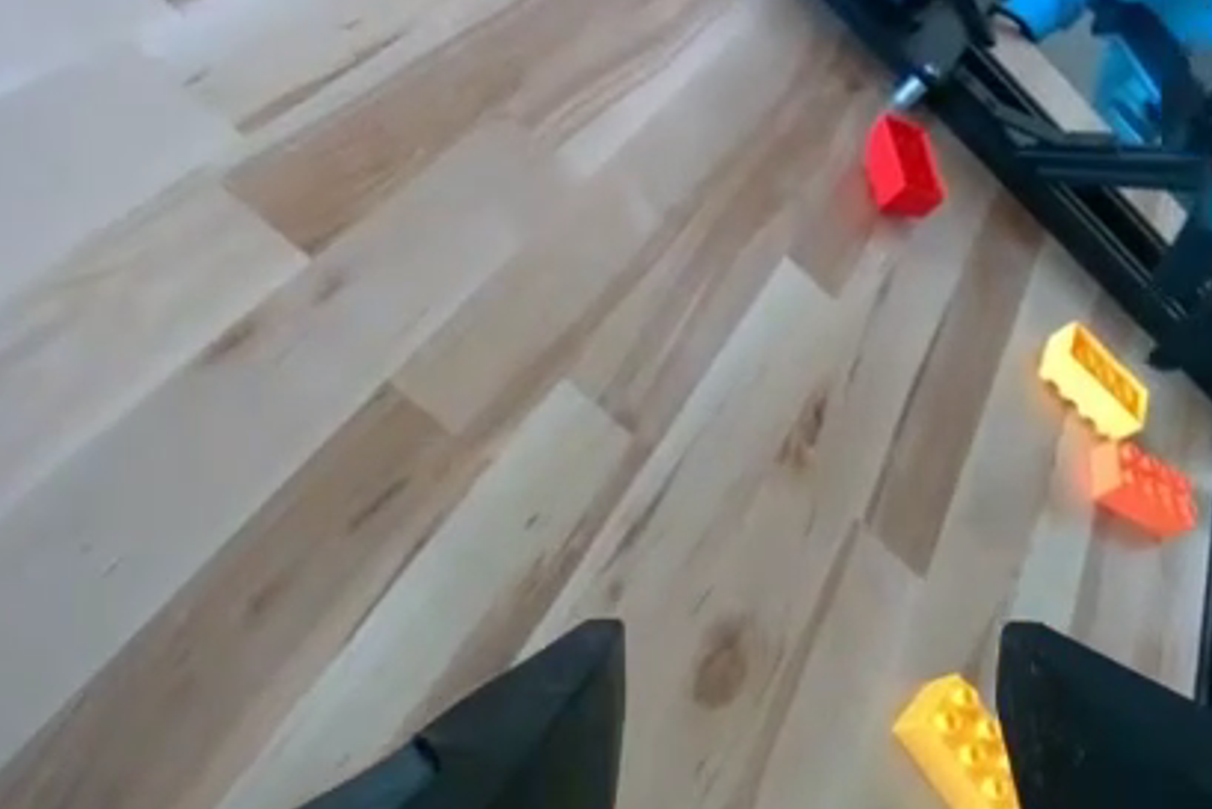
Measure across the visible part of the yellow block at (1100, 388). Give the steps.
Physical span ~ 7.1 cm
Edge pixels: (1049, 339), (1142, 427)
Span in the image = sqrt((1142 - 1049)**2 + (427 - 339)**2) = 128 px
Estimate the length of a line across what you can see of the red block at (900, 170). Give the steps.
Physical span ~ 5.5 cm
Edge pixels: (881, 116), (916, 213)
Span in the image = sqrt((916 - 881)**2 + (213 - 116)**2) = 103 px
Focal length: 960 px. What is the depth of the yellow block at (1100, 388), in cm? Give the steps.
Depth = focal length * physical span / span in the image = 960 * 7.1 / 128 = 53.2 cm
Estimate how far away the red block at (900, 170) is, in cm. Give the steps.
Depth = focal length * physical span / span in the image = 960 * 5.5 / 103 = 51.3 cm
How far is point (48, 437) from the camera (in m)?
0.250
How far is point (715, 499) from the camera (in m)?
0.369
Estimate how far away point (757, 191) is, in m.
0.455
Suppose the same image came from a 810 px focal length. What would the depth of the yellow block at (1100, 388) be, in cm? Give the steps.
Depth = focal length * physical span / span in the image = 810 * 7.1 / 128 = 44.9 cm
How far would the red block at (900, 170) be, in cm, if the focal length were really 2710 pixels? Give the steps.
Depth = focal length * physical span / span in the image = 2710 * 5.5 / 103 = 144.7 cm
